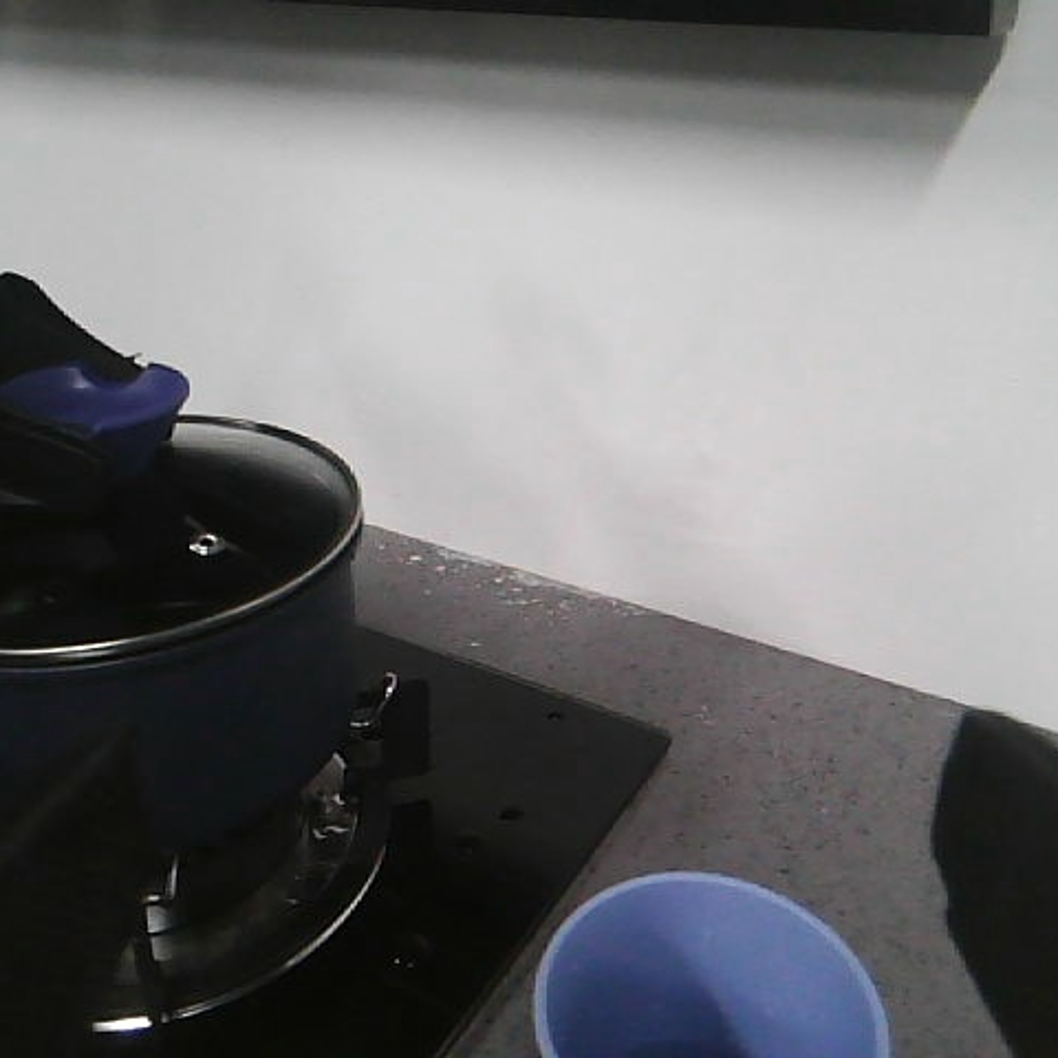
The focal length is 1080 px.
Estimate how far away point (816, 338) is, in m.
0.489
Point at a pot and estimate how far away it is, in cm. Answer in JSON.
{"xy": [25, 633], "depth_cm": 31.3}
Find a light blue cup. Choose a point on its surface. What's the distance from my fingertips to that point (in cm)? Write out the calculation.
Where the fingertips would meet: at (557, 799), depth ≈ 11.7 cm
Light blue cup: at (682, 964), depth ≈ 30.0 cm
Ahead = object depth - fingertip depth = 30.0 - 11.7 = 18.3 cm
Right of the fingertips ≈ 3.6 cm
Down from the fingertips ≈ 9.5 cm
Total distance = √(ahead² + right² + down²) = √(18.3² + 3.6² + 9.5²) = 20.9 cm
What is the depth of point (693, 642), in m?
0.568
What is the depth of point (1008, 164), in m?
0.424
